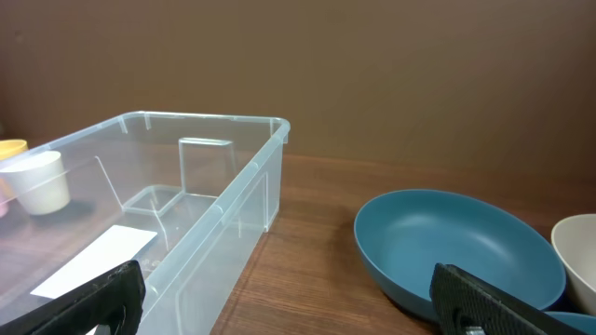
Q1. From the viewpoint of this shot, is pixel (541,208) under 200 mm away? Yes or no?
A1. No

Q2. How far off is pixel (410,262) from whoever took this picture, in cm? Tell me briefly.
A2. Pixel (410,262) sits 35.2 cm from the camera.

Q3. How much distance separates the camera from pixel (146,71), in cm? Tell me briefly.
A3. The camera is separated from pixel (146,71) by 65.4 cm.

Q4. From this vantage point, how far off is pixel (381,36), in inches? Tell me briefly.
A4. Along the camera's viewing axis, pixel (381,36) is 20.5 in out.

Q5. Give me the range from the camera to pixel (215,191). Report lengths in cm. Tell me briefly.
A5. In this image, the depth of pixel (215,191) is roughly 50.8 cm.

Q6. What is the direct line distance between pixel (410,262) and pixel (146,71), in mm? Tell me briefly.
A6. From pixel (410,262) to pixel (146,71) it is 635 mm.

